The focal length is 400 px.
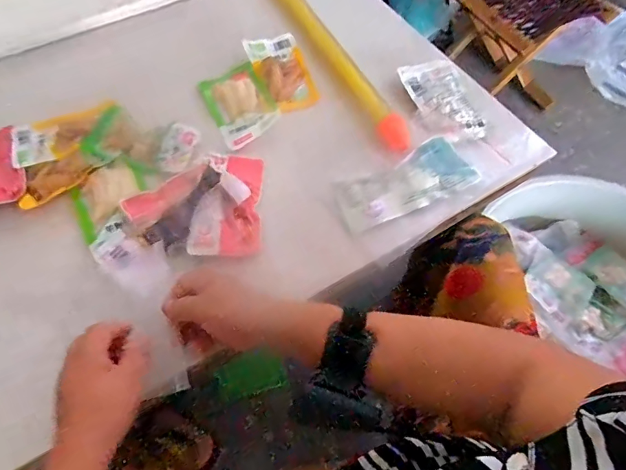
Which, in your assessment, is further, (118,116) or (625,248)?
(625,248)

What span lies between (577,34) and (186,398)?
131.9 centimetres

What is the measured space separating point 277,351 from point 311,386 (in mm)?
41

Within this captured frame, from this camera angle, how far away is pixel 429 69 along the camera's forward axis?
22.17 inches

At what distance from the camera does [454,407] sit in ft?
0.956

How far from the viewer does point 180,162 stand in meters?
0.490

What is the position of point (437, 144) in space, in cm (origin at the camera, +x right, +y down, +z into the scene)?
(15.0, -10.9, 48.6)

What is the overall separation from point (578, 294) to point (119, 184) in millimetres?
815

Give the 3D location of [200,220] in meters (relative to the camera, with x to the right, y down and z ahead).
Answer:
(-0.126, -0.016, 0.448)

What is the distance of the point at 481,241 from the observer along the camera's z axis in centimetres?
47.2

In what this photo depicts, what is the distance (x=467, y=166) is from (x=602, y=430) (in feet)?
1.095

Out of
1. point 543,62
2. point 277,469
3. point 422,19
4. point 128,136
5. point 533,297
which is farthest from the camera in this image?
point 543,62

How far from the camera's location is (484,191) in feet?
1.520

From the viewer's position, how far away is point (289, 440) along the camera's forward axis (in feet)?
1.047

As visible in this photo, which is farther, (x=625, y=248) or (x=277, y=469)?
(x=625, y=248)

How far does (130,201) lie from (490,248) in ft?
1.377

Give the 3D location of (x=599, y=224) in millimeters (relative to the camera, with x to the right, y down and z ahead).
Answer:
(602, -21, 845)

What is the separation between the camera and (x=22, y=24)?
63.7 cm

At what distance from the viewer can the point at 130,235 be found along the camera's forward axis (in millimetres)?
440

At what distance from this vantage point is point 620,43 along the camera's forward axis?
50.39 inches

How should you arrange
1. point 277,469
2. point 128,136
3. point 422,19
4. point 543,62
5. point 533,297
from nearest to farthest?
point 277,469 → point 128,136 → point 533,297 → point 422,19 → point 543,62

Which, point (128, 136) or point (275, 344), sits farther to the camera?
point (128, 136)

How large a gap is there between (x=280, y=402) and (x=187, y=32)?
2.155ft
